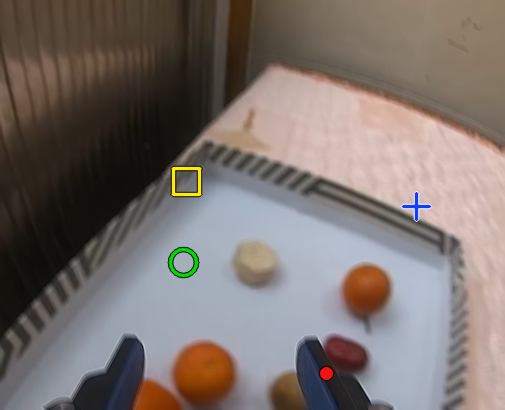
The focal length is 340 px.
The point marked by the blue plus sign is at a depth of 318 millimetres.
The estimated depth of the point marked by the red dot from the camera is 90 millimetres.
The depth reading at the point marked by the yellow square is 260 millimetres.
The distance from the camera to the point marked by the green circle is 218 millimetres.
